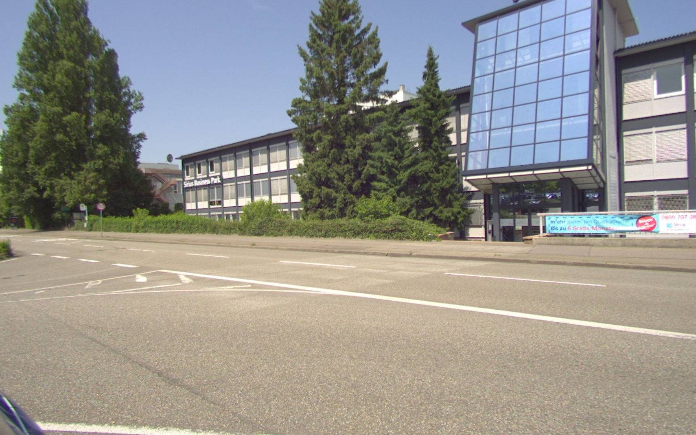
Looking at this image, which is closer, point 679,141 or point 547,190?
point 547,190

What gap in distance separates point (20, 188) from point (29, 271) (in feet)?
159

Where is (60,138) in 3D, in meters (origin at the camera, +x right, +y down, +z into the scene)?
(-35.82, -9.52, 49.65)

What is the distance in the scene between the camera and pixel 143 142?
6774 centimetres

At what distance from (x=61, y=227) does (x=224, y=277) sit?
55.9m

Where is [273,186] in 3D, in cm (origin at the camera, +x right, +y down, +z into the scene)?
(-833, -334, 4522)

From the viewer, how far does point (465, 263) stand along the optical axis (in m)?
13.4

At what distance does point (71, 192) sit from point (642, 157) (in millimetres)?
58058

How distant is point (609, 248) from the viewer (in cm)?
1420

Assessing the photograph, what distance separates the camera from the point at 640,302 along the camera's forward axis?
21.8 ft

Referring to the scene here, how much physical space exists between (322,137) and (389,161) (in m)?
6.64

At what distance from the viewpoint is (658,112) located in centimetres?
2327

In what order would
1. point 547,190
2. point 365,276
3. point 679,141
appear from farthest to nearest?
1. point 679,141
2. point 547,190
3. point 365,276

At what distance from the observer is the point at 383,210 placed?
21.6m

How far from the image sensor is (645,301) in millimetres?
6667

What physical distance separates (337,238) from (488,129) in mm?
12086

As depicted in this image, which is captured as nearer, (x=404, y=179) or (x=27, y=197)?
(x=404, y=179)

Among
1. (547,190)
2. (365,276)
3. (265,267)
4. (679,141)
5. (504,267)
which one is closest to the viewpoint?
(365,276)

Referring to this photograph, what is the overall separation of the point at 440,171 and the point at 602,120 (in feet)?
30.0

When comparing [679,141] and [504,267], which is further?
[679,141]

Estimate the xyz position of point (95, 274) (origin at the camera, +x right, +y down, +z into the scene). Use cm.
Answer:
(-745, 163, 1181)

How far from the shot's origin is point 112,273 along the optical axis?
1198 centimetres

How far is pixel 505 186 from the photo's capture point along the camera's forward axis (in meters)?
22.7
